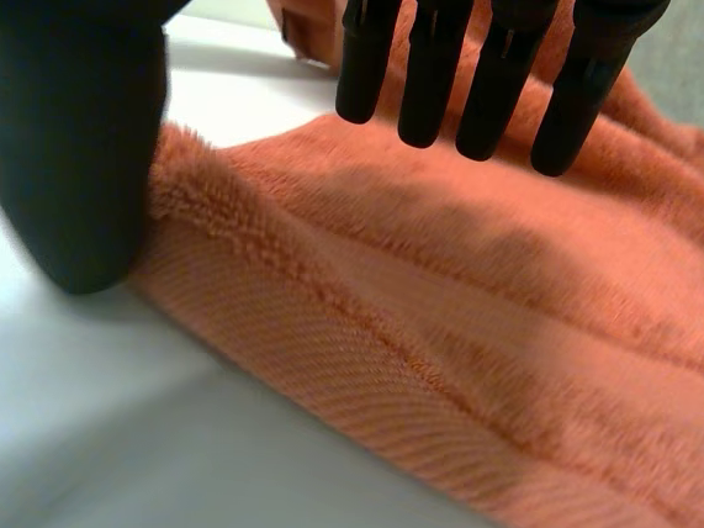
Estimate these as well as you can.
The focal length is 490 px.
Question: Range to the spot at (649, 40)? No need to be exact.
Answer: about 0.56 metres

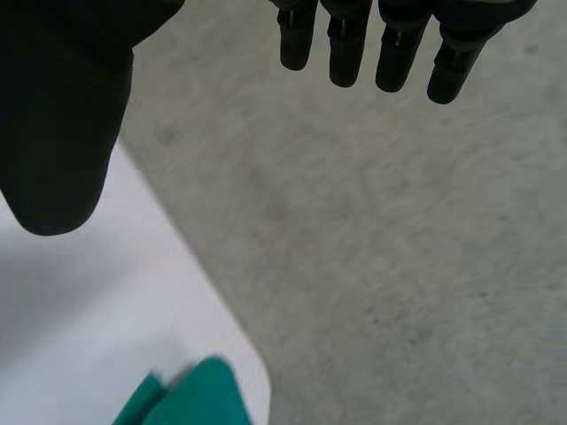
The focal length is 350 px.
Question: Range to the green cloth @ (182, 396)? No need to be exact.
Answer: about 0.30 metres

